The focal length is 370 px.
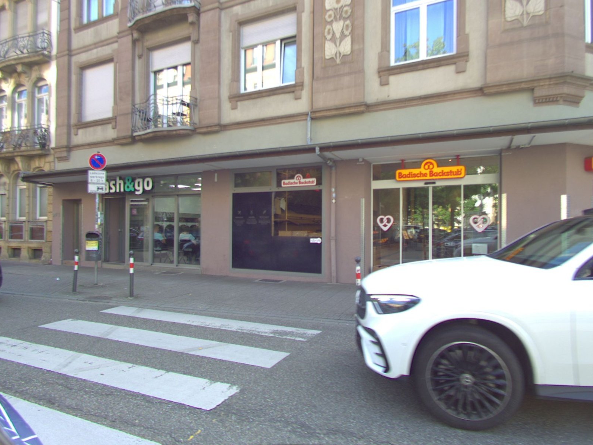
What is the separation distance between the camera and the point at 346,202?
8912 millimetres

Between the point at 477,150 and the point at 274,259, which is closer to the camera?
the point at 477,150

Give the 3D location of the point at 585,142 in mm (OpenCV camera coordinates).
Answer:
(5547, -1499, 7150)

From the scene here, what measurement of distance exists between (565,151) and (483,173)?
151cm

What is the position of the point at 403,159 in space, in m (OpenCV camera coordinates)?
(2.57, -1.47, 8.88)

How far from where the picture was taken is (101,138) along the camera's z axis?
508 inches

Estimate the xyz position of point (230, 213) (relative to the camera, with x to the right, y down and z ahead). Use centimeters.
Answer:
(-186, -24, 1037)

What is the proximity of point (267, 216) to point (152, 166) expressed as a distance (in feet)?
11.6

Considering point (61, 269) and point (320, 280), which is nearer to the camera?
point (320, 280)

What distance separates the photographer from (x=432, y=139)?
7116mm

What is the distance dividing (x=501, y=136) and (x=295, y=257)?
5210 millimetres

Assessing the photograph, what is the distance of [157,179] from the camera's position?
41.2ft

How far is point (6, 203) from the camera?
50.5 feet

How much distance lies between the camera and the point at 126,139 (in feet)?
39.7

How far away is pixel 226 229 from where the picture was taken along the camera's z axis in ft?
34.0

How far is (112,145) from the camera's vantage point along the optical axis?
1260 centimetres

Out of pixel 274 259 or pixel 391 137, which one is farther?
pixel 274 259

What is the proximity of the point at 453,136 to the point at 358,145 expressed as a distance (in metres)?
1.82

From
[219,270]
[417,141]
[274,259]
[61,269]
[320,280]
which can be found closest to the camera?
[417,141]

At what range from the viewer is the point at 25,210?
14.8 meters

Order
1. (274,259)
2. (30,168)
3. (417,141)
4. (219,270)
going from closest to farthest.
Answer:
(417,141), (274,259), (219,270), (30,168)

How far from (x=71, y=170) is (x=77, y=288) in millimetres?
4879

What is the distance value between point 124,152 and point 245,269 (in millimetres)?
6098
